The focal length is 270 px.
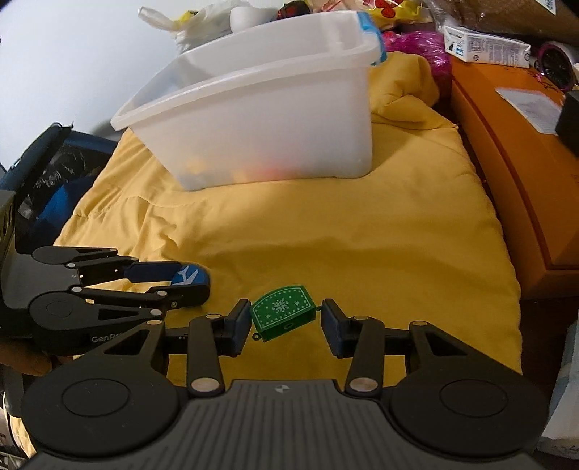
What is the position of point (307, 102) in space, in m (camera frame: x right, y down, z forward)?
(0.015, -0.109, 0.188)

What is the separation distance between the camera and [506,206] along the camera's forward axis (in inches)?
7.08

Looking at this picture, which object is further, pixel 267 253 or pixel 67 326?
pixel 267 253

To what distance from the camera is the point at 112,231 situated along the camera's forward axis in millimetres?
309

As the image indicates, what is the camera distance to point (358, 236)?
210 mm

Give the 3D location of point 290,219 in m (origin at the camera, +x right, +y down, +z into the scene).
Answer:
(0.001, -0.022, 0.245)

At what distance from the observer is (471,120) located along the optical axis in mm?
242

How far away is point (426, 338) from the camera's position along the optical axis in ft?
0.245

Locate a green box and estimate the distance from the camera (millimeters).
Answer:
(283,312), 127 millimeters

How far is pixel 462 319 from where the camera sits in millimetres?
148

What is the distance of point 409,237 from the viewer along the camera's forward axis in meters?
0.195

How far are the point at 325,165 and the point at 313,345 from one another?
165mm

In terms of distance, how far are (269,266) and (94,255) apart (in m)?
0.153

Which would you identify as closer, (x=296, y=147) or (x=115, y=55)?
(x=296, y=147)

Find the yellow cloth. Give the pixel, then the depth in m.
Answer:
[326,231], 0.224 m

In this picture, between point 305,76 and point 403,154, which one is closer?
point 305,76

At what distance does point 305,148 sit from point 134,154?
14.01 inches

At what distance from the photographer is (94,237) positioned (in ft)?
1.033

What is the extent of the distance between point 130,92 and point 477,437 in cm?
107.0
